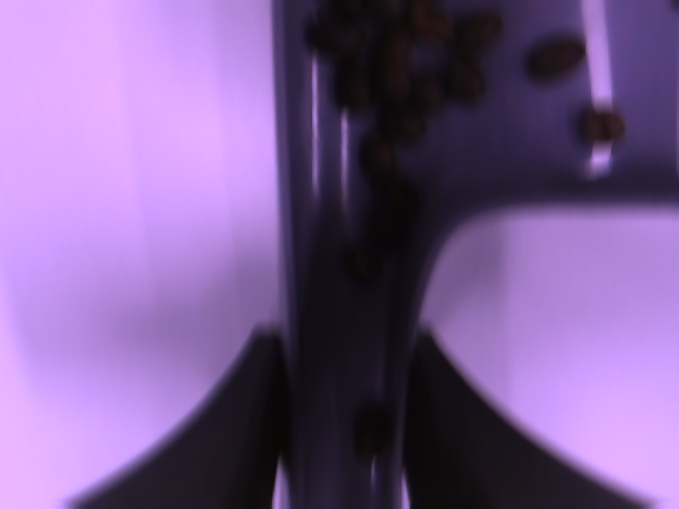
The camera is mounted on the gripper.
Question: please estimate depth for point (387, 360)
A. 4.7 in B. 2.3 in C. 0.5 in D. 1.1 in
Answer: A. 4.7 in

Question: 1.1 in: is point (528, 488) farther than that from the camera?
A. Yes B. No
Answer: A. Yes

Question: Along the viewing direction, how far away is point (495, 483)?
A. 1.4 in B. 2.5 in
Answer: B. 2.5 in

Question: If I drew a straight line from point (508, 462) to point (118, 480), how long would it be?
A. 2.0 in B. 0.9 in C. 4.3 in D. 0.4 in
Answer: A. 2.0 in

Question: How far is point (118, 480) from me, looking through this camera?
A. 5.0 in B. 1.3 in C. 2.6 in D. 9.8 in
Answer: C. 2.6 in

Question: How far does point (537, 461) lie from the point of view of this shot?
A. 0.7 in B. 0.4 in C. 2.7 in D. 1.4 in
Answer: C. 2.7 in

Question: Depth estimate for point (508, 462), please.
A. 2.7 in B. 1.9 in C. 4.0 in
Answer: A. 2.7 in

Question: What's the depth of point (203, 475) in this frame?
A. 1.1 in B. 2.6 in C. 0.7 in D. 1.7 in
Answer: B. 2.6 in

